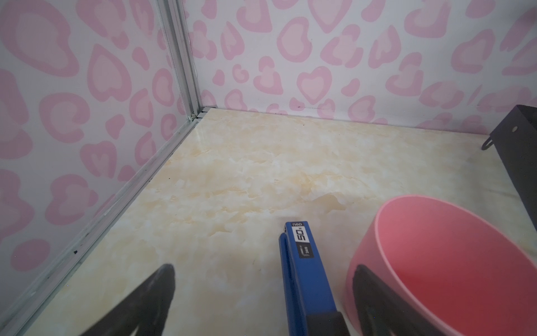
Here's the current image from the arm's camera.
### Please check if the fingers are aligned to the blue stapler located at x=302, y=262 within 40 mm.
No

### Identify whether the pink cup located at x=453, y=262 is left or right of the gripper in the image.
I'm going with right.

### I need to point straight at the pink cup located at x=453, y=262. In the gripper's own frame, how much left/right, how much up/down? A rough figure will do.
Shift 145 mm right and 33 mm down.

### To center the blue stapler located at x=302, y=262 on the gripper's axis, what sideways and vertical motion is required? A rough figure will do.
You'd move 36 mm right and 48 mm down.

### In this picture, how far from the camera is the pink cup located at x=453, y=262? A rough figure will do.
Around 140 mm.

